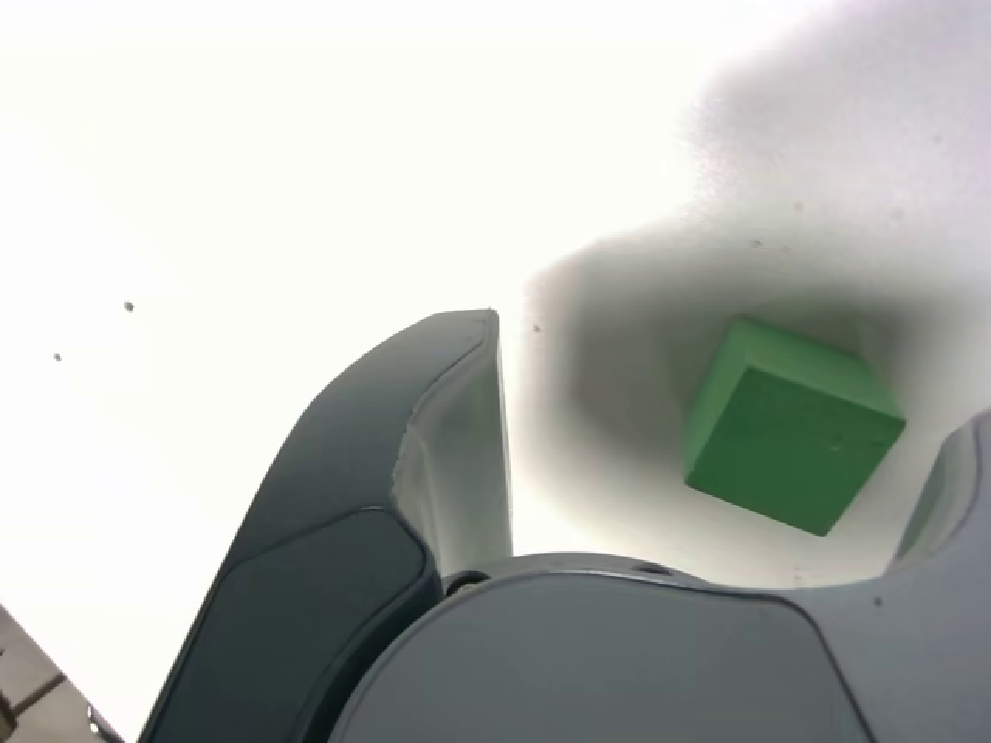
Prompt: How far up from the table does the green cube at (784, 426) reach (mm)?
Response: I'd say 39 mm.

